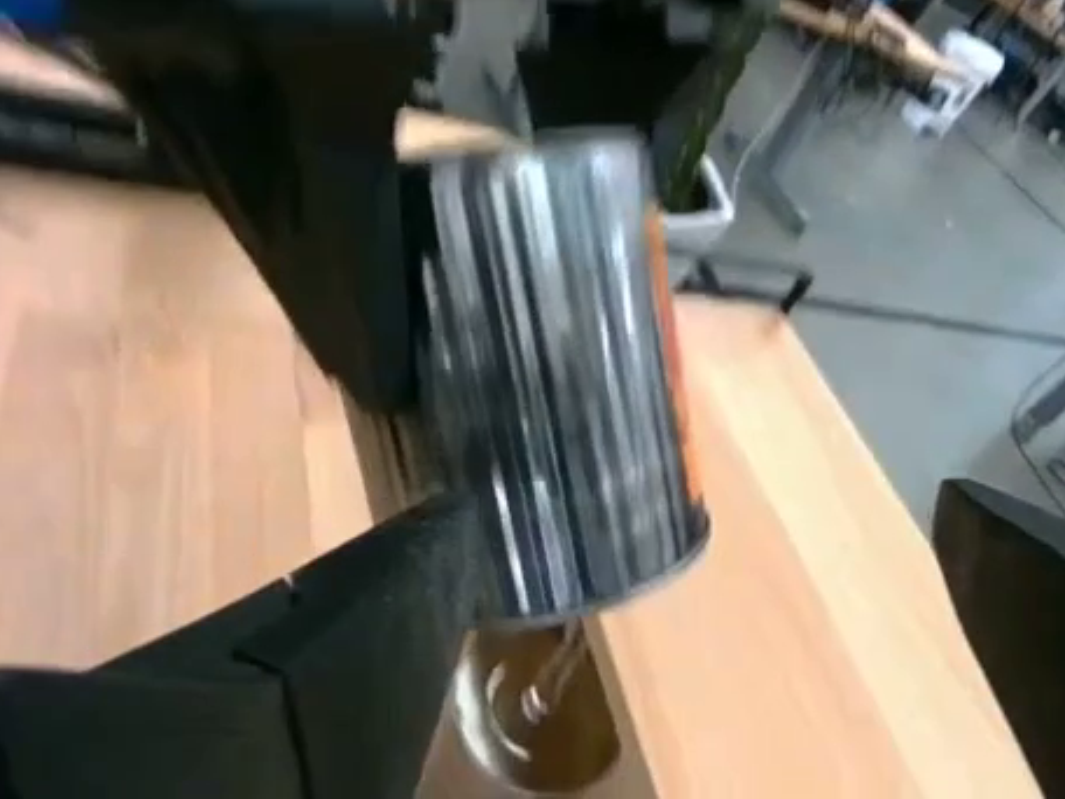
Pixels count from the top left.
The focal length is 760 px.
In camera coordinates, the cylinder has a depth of 0.140 m.
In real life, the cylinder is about 0.088 m long.
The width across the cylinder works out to 0.049 m.
